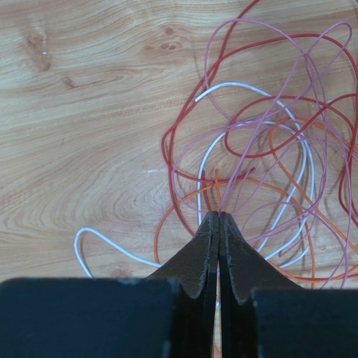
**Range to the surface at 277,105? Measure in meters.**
approximately 0.223 meters

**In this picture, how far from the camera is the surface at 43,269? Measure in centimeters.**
approximately 24.5 centimeters

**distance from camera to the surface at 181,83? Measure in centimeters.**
approximately 22.9 centimeters

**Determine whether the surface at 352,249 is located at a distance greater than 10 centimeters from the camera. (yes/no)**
yes

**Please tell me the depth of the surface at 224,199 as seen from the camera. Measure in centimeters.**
approximately 23.0 centimeters

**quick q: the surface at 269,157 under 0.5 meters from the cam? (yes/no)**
yes

